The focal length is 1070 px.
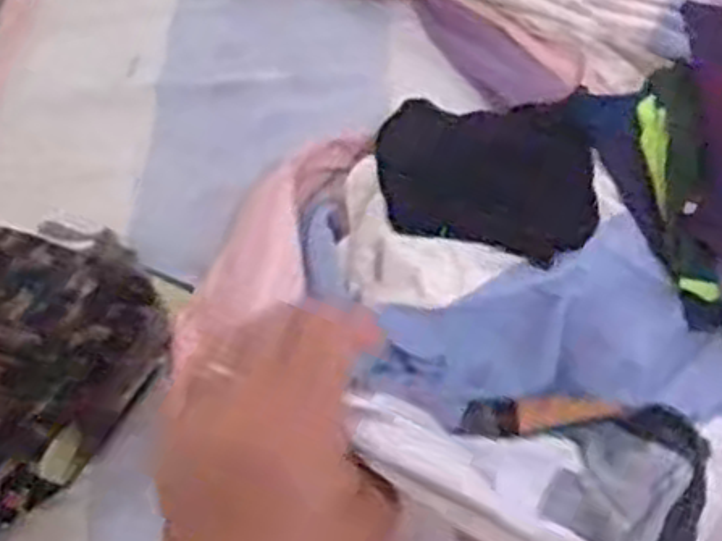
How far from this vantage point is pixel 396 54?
117.5cm

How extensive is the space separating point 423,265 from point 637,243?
192 mm

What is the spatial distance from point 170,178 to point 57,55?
307 mm

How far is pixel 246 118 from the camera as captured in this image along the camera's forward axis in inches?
45.61

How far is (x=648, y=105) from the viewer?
975 mm

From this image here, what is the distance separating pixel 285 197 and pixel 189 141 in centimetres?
18.9

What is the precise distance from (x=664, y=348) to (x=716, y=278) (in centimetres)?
8.4

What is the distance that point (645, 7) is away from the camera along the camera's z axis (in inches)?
43.49

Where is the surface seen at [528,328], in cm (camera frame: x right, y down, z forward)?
(14.1, 4.9, 89.4)

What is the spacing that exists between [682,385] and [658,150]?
0.731ft

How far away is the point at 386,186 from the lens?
916 millimetres

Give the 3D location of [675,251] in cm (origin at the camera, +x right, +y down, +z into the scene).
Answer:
(27.8, -1.5, 92.0)

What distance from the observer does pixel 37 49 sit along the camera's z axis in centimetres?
136.1

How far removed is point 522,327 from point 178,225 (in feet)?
1.40

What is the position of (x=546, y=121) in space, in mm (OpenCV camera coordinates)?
(174, -139, 991)

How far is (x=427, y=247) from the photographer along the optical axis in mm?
898

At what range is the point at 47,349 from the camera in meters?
1.02

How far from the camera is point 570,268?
90.3 cm
